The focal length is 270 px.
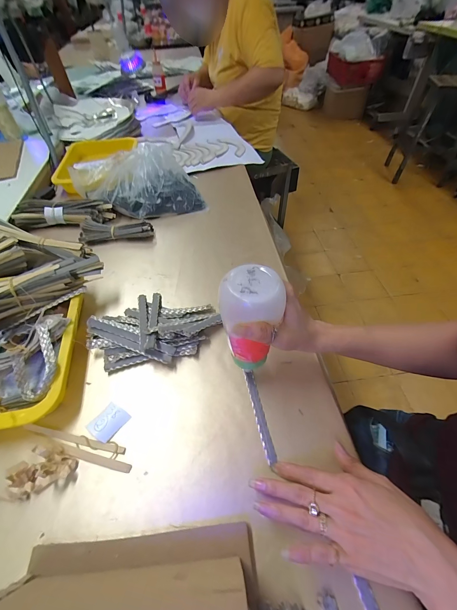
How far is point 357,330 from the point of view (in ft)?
1.11

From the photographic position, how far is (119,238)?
553 millimetres

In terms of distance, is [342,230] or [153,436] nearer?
[153,436]

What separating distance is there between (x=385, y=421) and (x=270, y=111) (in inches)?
41.80

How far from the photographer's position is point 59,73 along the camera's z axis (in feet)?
2.95

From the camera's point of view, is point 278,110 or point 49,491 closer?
point 49,491

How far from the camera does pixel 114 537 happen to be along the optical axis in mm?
271

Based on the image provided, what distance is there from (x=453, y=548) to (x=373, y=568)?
0.07 m

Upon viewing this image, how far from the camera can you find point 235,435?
0.33 m

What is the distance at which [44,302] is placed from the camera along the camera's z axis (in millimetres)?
420

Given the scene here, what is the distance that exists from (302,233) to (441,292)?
764mm

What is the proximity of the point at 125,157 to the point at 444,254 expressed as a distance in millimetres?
1701

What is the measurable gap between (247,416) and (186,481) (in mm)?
98

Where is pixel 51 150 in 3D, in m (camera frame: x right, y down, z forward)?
(-0.476, -0.415, 0.733)

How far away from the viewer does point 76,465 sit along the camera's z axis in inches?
12.31

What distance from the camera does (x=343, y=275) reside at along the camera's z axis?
144.5 centimetres

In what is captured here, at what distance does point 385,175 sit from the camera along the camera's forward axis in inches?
78.16

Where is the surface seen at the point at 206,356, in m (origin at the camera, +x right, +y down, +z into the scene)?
(-0.031, 0.074, 0.394)

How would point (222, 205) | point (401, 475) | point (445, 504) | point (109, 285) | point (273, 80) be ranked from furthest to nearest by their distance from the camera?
point (273, 80) → point (222, 205) → point (109, 285) → point (401, 475) → point (445, 504)

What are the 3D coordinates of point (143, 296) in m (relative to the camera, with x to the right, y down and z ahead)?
(-0.144, -0.014, 0.466)

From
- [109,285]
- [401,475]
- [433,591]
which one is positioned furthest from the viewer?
[109,285]

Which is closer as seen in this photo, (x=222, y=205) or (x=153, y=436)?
(x=153, y=436)

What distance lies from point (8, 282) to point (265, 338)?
1.283ft
